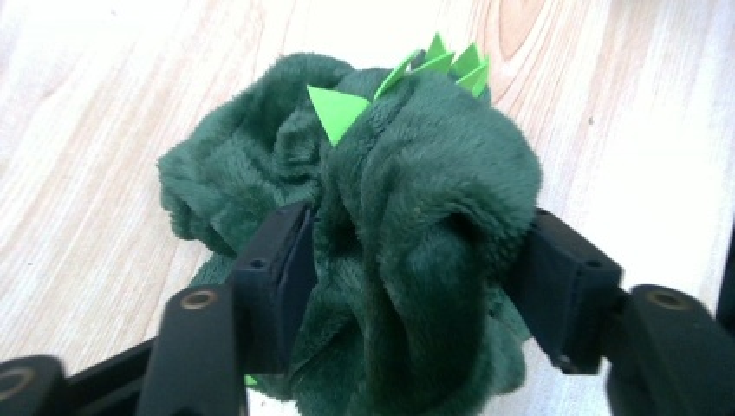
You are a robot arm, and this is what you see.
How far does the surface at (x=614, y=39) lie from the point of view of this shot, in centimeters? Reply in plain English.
Measured from the camera, the surface at (x=614, y=39) is 20.4 cm away.

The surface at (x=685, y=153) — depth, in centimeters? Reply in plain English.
The surface at (x=685, y=153) sits 19.5 cm from the camera.

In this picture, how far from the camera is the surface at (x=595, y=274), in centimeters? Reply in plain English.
Measured from the camera, the surface at (x=595, y=274) is 6.8 cm away.

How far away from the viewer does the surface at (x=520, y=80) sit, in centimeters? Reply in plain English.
Along the camera's viewing axis, the surface at (x=520, y=80) is 20.0 cm out.

